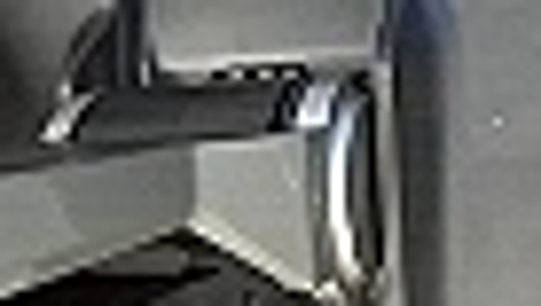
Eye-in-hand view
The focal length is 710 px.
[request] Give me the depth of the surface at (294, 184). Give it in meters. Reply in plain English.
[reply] Along the camera's viewing axis, the surface at (294, 184) is 0.30 m out.
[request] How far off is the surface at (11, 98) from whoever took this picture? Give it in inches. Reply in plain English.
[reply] The estimated depth of the surface at (11, 98) from the camera is 20 in.
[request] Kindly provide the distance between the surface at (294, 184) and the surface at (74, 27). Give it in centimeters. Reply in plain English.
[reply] The straight-line distance between the surface at (294, 184) and the surface at (74, 27) is 25 cm.
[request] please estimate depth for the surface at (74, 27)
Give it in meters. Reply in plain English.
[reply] Measured from the camera, the surface at (74, 27) is 0.49 m away.
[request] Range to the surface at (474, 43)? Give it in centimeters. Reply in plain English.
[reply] The camera sees the surface at (474, 43) at a depth of 38 cm.
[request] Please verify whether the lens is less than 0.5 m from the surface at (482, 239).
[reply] Yep.
